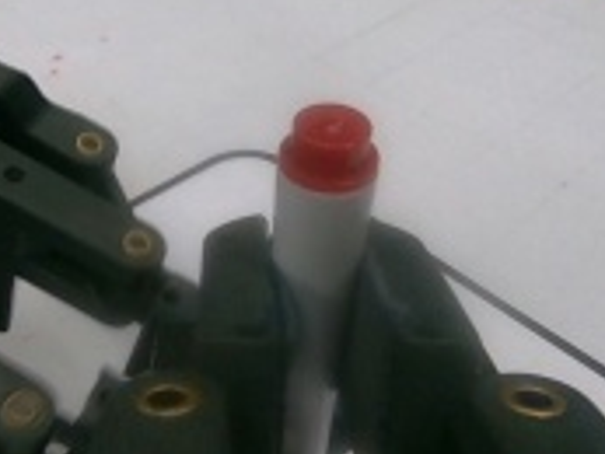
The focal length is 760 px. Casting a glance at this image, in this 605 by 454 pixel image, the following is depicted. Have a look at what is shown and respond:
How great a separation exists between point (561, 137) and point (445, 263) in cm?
8.3

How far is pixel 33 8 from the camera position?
0.367 meters

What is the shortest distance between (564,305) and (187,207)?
0.122 metres

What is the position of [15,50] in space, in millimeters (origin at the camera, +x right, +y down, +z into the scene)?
(-130, -80, 337)

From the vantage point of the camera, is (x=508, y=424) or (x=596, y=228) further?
(x=596, y=228)

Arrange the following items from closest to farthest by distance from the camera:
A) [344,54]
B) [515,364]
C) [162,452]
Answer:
[162,452] < [515,364] < [344,54]

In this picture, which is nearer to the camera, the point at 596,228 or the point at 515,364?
the point at 515,364

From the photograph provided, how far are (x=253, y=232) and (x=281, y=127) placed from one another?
19.6 cm

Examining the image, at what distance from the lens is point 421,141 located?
0.287 m

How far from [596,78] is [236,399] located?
0.925ft

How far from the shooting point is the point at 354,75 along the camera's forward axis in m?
0.321

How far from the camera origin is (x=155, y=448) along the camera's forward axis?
6.4 centimetres

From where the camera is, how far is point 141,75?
322 millimetres

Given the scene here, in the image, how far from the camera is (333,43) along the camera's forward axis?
33.9 centimetres

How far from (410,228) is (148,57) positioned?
0.150 meters

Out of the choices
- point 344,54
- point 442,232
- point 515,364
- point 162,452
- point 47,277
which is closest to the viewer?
point 162,452

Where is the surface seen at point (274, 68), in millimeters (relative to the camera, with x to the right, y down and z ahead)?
(-13, -67, 325)

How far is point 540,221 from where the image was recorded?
253 millimetres

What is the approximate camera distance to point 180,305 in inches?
5.09

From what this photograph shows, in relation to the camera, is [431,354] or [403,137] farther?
[403,137]

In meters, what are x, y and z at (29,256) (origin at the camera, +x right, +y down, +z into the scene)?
(-0.048, 0.005, 0.129)

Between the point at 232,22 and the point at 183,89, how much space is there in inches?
2.30

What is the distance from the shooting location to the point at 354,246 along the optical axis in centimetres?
9.1
